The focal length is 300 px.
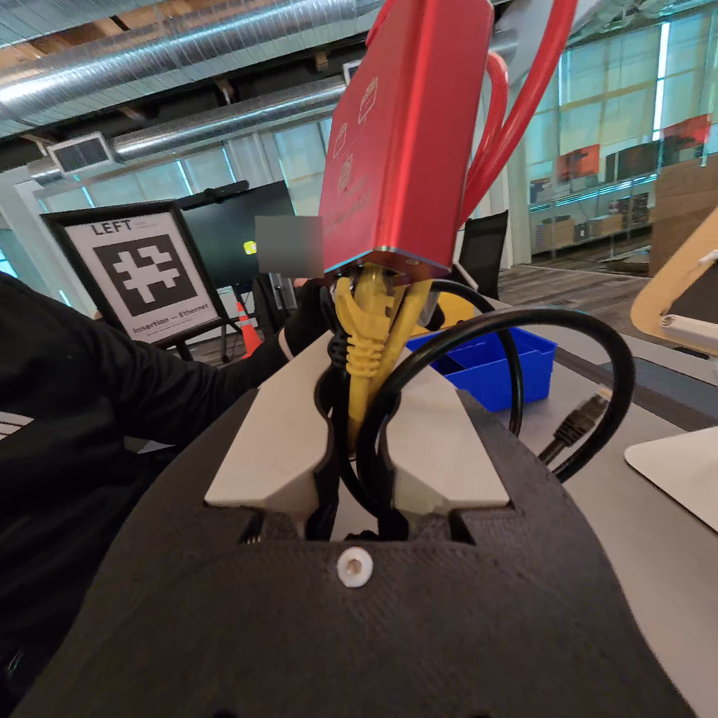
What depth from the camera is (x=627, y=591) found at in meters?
0.261

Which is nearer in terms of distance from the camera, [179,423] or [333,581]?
[333,581]

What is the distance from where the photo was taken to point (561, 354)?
0.662 m

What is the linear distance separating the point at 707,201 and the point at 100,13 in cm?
453.6

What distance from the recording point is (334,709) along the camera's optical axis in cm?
3.7

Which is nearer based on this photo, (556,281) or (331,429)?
(331,429)

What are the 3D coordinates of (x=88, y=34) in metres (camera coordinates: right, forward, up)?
(-2.381, 2.655, 2.855)

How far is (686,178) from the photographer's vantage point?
241.4 cm

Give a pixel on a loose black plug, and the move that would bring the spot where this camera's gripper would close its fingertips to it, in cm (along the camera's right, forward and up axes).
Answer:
[579, 423], offset (9.2, -2.6, -4.2)

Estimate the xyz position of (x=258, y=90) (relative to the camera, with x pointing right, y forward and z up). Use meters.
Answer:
(-1.335, 3.990, 3.554)

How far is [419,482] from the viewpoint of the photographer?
0.220ft

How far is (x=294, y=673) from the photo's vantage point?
0.039 meters

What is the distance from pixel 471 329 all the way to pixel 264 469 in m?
0.069

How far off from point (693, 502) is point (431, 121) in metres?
0.454

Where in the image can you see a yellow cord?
(365, 334)

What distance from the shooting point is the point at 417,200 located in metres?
0.072

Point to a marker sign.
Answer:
(140, 272)

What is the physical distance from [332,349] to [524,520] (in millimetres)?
69

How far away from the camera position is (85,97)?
2.665m

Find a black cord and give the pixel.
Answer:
(543, 318)

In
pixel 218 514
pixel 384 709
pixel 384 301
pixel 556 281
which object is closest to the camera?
pixel 384 709
